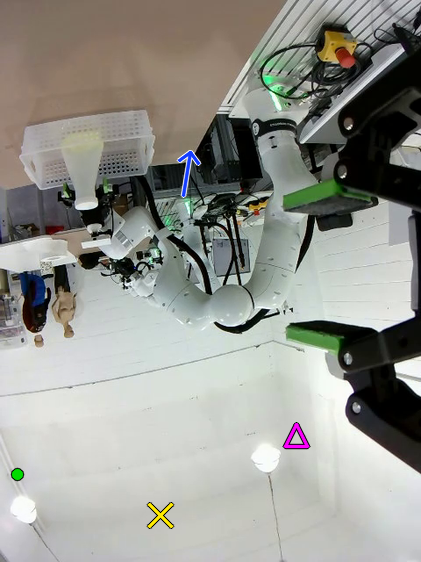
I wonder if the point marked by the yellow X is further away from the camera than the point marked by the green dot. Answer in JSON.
{"result": true}
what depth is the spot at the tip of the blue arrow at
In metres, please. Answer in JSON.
{"result_m": 0.88}
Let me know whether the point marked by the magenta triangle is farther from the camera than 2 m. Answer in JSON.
{"result": true}
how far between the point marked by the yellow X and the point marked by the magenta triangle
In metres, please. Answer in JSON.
{"result_m": 2.57}
